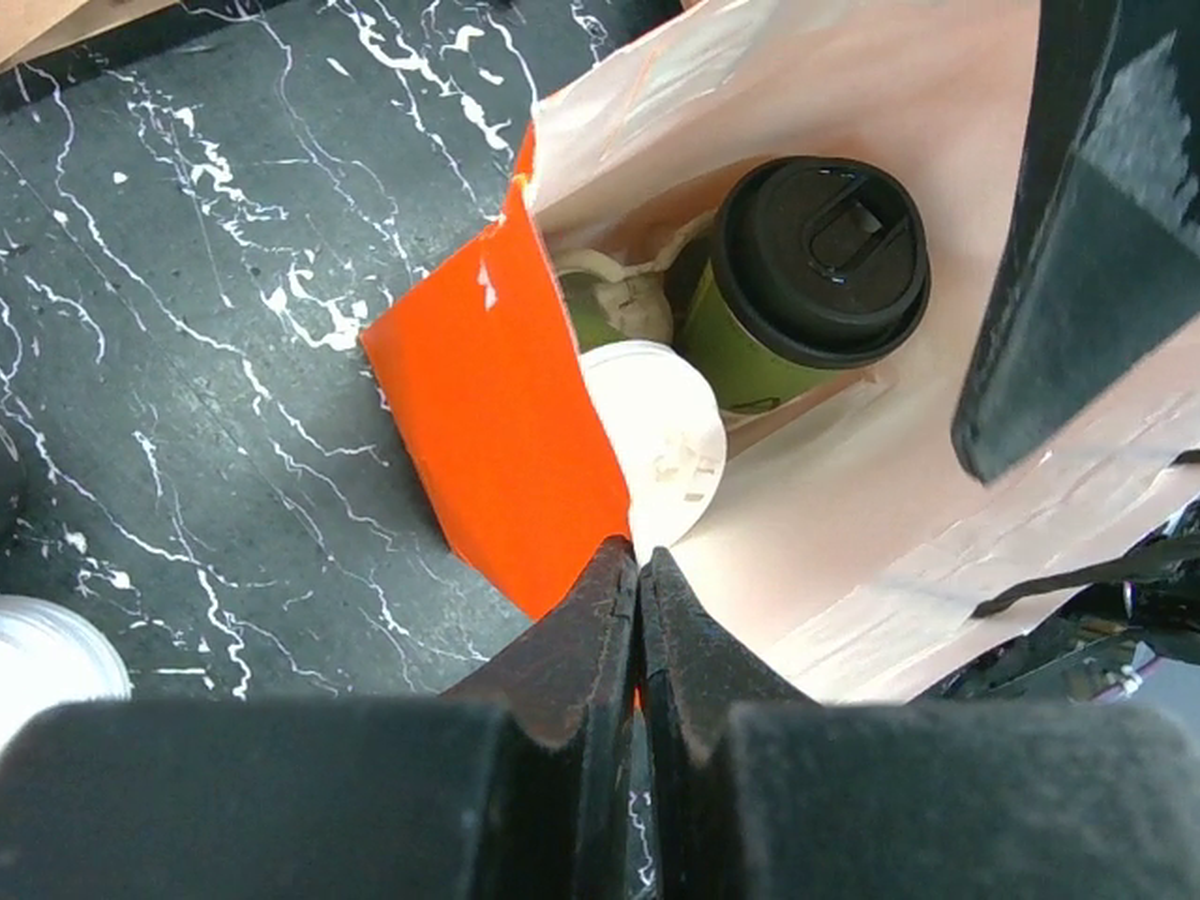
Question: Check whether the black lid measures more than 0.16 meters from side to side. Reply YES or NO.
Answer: NO

